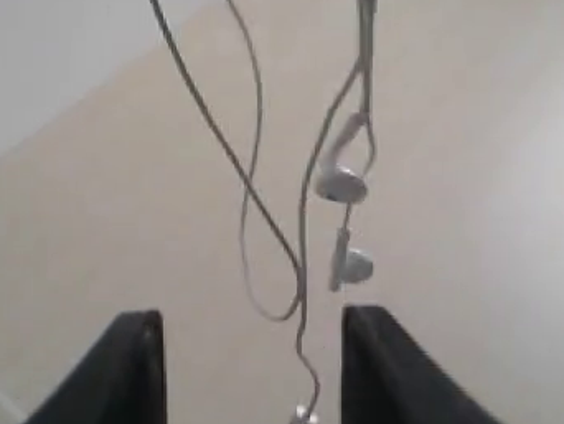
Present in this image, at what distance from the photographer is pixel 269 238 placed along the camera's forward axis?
2.139 ft

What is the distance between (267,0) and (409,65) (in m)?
0.247

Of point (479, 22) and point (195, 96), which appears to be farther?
point (479, 22)

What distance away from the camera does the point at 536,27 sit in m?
0.866

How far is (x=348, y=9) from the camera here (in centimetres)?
95.2

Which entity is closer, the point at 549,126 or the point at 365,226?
the point at 365,226

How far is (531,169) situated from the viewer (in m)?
0.683

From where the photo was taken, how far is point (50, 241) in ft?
2.226

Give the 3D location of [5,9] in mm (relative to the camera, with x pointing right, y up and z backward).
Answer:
(-258, 189, -737)

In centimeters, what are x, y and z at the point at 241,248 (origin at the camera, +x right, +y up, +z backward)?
(-3.2, -2.9, -64.5)

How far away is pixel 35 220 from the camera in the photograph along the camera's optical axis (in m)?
0.702

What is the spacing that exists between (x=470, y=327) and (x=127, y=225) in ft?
0.960

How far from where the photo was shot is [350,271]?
1.977 feet

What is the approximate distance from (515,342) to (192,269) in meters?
0.240

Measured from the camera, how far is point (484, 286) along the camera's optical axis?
0.587m

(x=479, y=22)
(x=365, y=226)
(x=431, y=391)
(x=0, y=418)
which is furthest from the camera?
(x=479, y=22)

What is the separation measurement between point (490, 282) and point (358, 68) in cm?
29.9

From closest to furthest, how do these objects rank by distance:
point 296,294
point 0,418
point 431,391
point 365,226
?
point 431,391 → point 0,418 → point 296,294 → point 365,226

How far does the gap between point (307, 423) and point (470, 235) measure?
206mm

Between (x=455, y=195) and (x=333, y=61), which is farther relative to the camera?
(x=333, y=61)

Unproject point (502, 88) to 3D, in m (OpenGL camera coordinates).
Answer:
(0.210, 0.119, -0.783)

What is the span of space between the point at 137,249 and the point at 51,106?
9.77 inches

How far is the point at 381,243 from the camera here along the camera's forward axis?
63.3 centimetres
